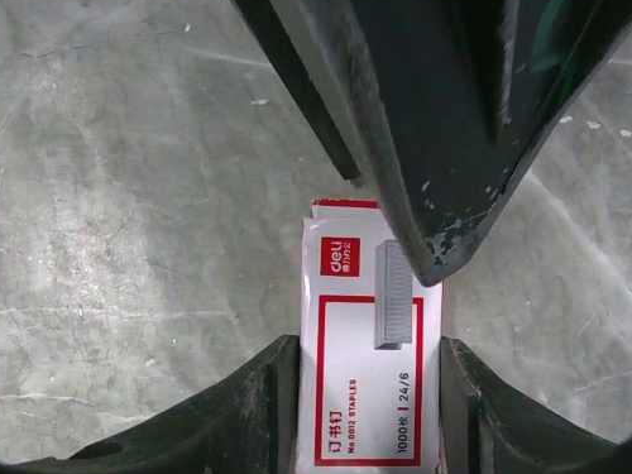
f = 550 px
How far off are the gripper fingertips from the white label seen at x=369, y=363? about 0.9 cm
